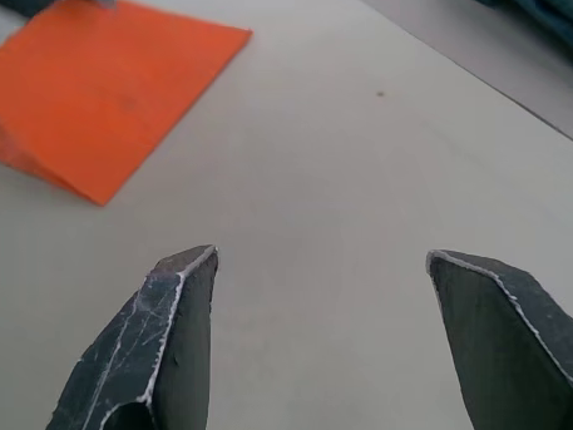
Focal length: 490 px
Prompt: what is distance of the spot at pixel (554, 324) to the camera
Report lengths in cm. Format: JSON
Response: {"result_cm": 7}

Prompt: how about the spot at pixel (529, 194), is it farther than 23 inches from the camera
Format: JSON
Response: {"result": false}

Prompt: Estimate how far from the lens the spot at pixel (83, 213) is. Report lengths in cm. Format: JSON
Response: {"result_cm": 21}

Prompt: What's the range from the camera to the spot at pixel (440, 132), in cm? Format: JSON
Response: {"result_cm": 26}

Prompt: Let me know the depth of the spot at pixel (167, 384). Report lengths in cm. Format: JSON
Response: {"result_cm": 6}

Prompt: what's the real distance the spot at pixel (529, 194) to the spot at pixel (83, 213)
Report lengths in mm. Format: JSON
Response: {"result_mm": 208}

